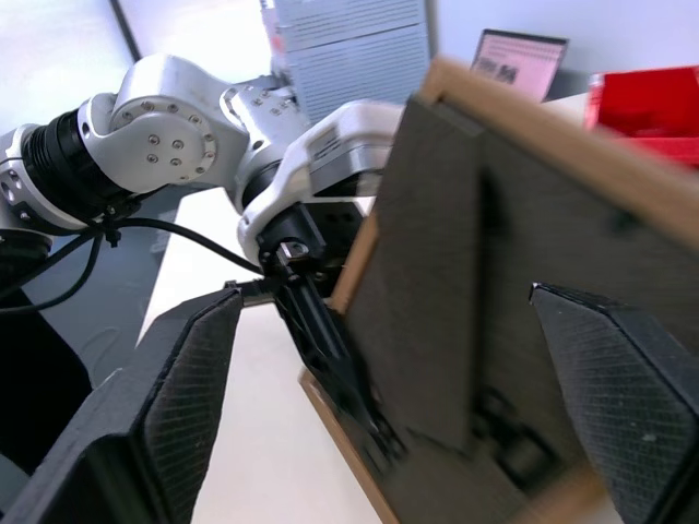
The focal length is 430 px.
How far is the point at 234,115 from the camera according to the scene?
25.1cm

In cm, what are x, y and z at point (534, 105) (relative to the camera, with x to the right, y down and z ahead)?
(5.2, -4.2, 11.6)

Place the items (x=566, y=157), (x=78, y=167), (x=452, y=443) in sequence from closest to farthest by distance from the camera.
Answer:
(x=566, y=157), (x=452, y=443), (x=78, y=167)

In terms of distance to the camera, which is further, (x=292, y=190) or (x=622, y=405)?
(x=292, y=190)

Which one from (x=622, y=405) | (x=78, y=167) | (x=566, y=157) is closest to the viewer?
(x=622, y=405)

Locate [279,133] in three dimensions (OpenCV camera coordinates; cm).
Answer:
(-3.7, -7.3, 24.6)

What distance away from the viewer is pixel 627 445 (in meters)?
0.069

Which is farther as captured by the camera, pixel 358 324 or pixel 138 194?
pixel 138 194

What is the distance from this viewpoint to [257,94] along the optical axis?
0.865 feet

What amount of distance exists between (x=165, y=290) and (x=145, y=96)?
332mm

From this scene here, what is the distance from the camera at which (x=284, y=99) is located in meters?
0.271

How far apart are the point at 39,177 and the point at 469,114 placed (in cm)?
24.2

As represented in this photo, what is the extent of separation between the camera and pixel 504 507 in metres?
0.149

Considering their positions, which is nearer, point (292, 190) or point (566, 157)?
point (566, 157)

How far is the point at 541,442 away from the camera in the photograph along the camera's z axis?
0.432ft

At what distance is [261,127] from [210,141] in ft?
0.098

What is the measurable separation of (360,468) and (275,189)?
14.6 centimetres

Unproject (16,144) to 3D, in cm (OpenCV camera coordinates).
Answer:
(-19.2, -6.9, 25.0)

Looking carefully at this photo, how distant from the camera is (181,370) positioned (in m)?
0.068

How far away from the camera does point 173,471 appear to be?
64 millimetres

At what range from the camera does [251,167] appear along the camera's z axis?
243 millimetres
